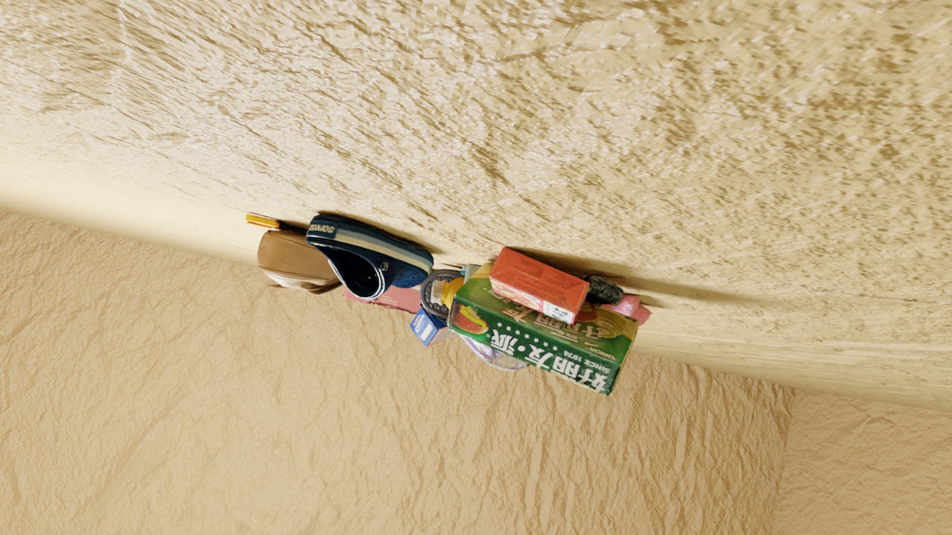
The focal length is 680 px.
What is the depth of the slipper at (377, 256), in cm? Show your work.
Opposite edges: (306, 231), (426, 279)
Real span across the line of sight ≈ 18.0 cm
Span in pixels = √((426 − 306)² + (279 − 231)²) = 129 px
Depth = focal length × real span ÷ span in pixels = 680 × 18.0 ÷ 129 = 94.9 cm
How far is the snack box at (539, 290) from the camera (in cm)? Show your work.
Opposite edges: (492, 266), (582, 305)
Real span across the line of sight ≈ 12.4 cm
Span in pixels = √((582 − 492)² + (305 − 266)²) = 98 px
Depth = focal length × real span ÷ span in pixels = 680 × 12.4 ÷ 98 = 86.0 cm
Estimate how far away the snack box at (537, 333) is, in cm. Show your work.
Opposite edges: (457, 290), (624, 359)
Real span across the line of sight ≈ 24.6 cm
Span in pixels = √((624 − 457)² + (359 − 290)²) = 181 px
Depth = focal length × real span ÷ span in pixels = 680 × 24.6 ÷ 181 = 92.4 cm
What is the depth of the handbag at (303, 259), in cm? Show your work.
Opposite edges: (258, 266), (340, 282)
Real span across the line of sight ≈ 13.8 cm
Span in pixels = √((340 − 258)² + (282 − 266)²) = 84 px
Depth = focal length × real span ÷ span in pixels = 680 × 13.8 ÷ 84 = 111.7 cm
